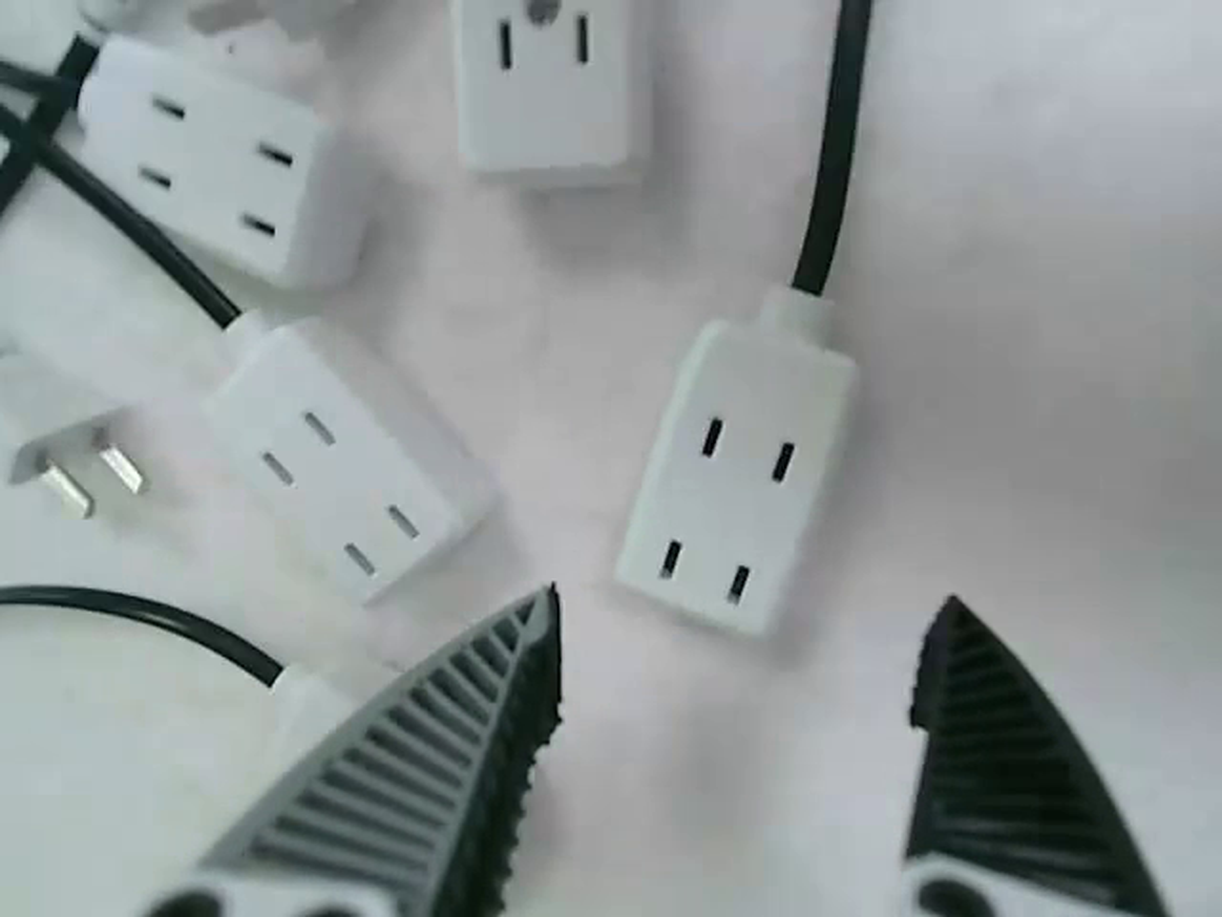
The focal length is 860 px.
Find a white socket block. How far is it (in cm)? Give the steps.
Position in the image: (218, 157)
Edges: (188, 239), (262, 90)
Size in pixels = √((262 − 188)² + (239 − 90)²) = 166 px
Actual size ≈ 3.0 cm
Depth = focal length × actual size / size in pixels = 860 × 3.0 / 166 = 15.5 cm
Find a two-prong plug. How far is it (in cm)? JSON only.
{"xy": [52, 419], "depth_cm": 17.6}
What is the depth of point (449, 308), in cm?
16.7
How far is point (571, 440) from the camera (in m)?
0.166
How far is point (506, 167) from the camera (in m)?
0.142
